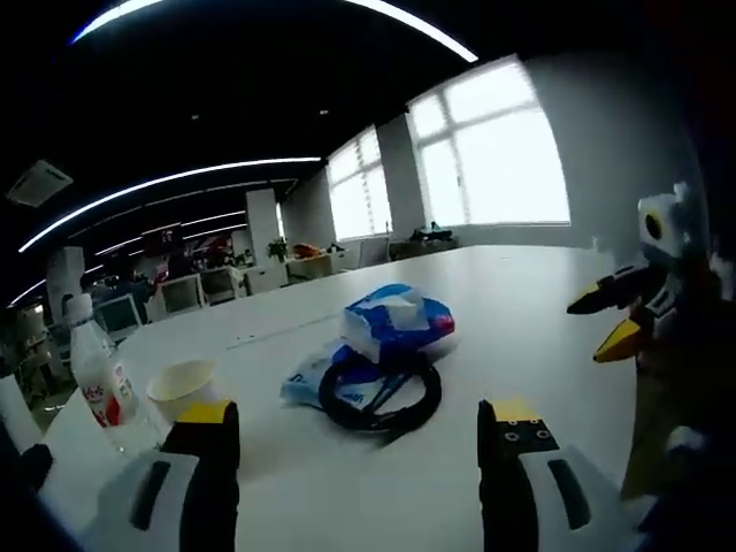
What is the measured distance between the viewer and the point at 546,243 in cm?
176.9

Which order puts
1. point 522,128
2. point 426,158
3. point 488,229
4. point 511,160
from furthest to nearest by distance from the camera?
point 426,158, point 488,229, point 511,160, point 522,128

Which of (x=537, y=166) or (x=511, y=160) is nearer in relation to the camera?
(x=537, y=166)

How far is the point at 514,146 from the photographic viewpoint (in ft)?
5.917

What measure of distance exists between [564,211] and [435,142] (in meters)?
1.907

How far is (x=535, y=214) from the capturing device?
6.126 feet

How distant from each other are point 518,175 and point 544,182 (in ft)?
1.064

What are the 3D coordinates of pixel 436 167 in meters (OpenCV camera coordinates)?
(0.947, -1.633, 2.826)

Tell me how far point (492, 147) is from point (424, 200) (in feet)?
4.046

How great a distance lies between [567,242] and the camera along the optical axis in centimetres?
156.4

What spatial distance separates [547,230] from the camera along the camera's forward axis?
68.15 inches

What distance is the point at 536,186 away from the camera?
5.749 feet

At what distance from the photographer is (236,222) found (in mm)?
5027

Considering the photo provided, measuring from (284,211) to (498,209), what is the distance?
4866 mm

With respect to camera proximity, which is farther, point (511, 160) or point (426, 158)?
point (426, 158)

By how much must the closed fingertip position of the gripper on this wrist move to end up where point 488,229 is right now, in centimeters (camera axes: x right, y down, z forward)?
(136.6, -72.6, 225.8)

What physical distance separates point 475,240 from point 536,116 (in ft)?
5.334

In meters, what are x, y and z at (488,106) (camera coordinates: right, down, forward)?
(1.373, -2.052, 1.852)

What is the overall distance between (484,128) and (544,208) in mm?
1148

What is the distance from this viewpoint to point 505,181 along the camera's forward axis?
206.7 centimetres

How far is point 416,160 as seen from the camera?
3.010 metres

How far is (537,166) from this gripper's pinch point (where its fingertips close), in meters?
2.579

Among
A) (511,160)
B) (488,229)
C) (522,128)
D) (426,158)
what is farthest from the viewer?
(426,158)

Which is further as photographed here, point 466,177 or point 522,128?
point 466,177

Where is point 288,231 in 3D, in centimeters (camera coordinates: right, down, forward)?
(-189.7, -144.8, 566.6)
